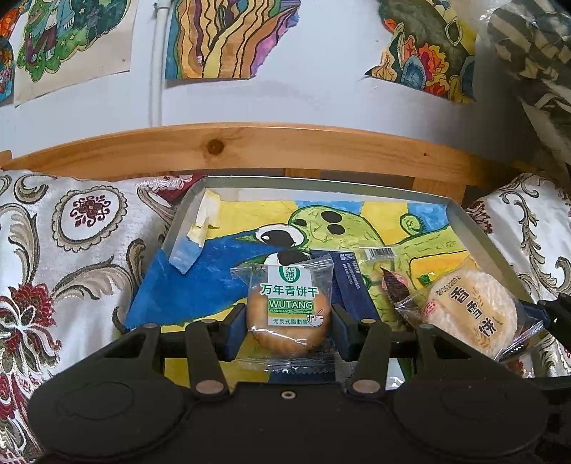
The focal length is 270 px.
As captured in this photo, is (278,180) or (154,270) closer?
(154,270)

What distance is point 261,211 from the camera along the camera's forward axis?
31.1 centimetres

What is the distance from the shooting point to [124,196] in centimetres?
20.7

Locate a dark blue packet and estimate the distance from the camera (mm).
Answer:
[352,282], 211 mm

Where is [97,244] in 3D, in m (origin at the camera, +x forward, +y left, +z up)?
(0.160, 0.140, 0.001)

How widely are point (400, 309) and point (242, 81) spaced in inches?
13.22

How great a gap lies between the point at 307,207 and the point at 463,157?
0.272 metres

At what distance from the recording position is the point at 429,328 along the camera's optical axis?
0.089m

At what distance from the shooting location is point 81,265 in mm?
144

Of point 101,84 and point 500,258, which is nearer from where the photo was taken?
point 500,258

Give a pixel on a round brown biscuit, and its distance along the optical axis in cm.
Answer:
[287,314], 13.3 cm

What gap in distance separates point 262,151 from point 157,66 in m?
0.204

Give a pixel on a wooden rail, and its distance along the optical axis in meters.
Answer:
(250, 146), 0.294 meters

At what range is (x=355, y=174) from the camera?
331mm

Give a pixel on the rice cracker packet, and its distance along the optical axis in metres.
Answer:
(475, 311), 0.141 metres

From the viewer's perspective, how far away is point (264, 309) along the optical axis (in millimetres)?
134

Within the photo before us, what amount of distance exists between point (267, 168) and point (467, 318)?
263 millimetres

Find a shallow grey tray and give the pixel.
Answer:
(178, 221)

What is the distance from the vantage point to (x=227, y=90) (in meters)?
0.313

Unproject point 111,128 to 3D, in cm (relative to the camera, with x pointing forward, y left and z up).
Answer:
(29.9, 25.8, 17.1)

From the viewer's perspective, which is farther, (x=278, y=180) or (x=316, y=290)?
(x=278, y=180)

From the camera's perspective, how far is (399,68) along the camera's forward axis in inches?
12.81
